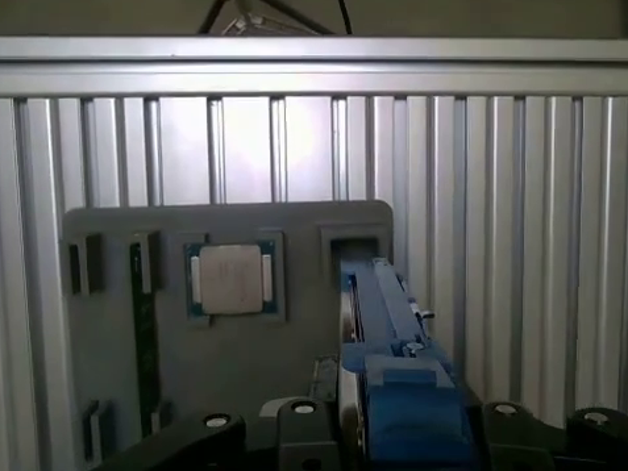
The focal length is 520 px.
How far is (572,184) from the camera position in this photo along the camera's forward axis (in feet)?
1.131

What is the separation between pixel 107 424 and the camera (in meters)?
0.337

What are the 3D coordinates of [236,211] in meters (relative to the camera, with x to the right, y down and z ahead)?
(-0.048, -0.015, 0.330)

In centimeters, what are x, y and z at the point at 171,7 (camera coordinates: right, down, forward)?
(-27.1, -43.7, 99.4)

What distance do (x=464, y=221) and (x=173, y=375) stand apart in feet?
0.707

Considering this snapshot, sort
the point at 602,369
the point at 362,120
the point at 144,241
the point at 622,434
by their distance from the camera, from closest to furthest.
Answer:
the point at 622,434, the point at 144,241, the point at 362,120, the point at 602,369

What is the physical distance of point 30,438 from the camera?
0.354 m

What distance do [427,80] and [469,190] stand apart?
77mm

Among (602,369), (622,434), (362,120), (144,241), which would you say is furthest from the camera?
(602,369)

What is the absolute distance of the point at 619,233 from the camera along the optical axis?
0.346m

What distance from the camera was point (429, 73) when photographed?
33.0 centimetres

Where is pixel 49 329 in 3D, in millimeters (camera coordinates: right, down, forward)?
(-170, 60, 345)

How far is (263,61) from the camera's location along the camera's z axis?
32.4 cm

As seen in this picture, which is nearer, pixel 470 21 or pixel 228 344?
pixel 228 344

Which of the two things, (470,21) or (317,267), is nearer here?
(317,267)

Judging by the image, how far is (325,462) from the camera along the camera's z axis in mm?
91

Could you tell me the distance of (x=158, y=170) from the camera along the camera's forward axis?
0.336 m

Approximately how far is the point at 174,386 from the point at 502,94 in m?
0.288

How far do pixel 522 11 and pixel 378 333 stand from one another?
106.2 centimetres

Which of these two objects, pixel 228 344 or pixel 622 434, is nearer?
pixel 622 434

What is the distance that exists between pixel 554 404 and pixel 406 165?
0.657 feet

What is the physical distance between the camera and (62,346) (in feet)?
1.136

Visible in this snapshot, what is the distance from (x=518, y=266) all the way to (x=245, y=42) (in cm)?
23.2
